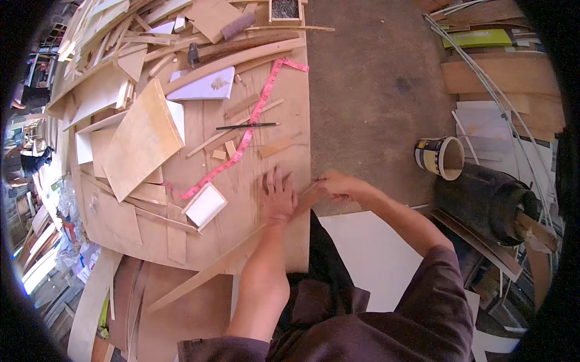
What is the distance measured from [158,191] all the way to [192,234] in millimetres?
171

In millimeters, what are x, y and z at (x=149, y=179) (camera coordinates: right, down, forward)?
(-406, 15, 432)

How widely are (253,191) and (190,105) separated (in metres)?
0.30

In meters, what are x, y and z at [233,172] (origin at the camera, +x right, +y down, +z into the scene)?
(-0.146, -0.006, 0.486)

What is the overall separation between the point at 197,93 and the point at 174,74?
0.377 feet

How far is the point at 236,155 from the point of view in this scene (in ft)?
1.53

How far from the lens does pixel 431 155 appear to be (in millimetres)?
970

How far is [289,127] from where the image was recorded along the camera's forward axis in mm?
466

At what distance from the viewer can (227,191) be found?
49.5 centimetres

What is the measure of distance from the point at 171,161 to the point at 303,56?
47.5cm

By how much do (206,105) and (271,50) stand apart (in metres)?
0.23

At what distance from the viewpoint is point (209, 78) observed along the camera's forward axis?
1.304ft

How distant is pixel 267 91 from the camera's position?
0.44m

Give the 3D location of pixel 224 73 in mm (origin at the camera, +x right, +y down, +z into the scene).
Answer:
(-160, -254, 399)

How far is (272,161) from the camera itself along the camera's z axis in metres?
0.48

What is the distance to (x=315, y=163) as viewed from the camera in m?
1.21

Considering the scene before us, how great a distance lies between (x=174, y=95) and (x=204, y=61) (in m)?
0.13

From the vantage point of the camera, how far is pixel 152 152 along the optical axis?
0.32 metres
